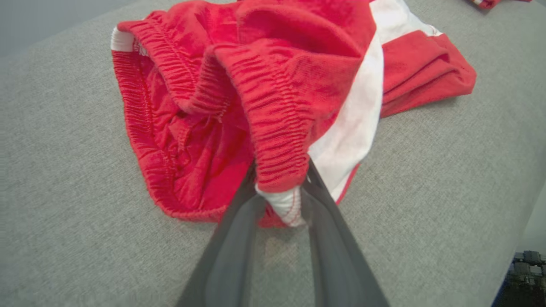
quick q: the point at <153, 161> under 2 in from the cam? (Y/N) N
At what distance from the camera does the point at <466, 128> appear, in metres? 0.176 m, roughly.
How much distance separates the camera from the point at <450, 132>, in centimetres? It's about 17.1 cm away.
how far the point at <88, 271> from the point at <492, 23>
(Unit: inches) My estimate is 19.3 in.
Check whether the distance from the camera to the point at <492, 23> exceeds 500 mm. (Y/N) N
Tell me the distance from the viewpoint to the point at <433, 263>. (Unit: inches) I'd say 5.1 in.
